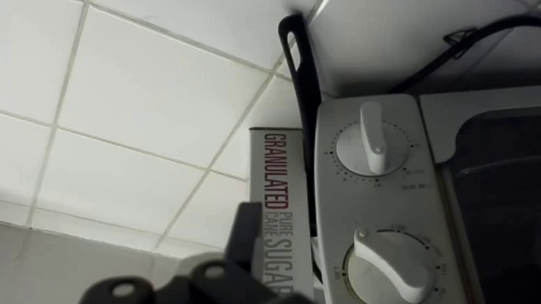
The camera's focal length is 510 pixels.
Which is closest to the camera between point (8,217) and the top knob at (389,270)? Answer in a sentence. Between the top knob at (389,270) and point (8,217), the nearer to the camera turns out to be the top knob at (389,270).
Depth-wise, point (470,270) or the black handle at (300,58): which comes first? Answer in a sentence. Checking point (470,270) against the black handle at (300,58), the one with less depth is point (470,270).
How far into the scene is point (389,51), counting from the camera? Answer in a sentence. The z-distance from the camera to point (389,51) is 12.3 inches.
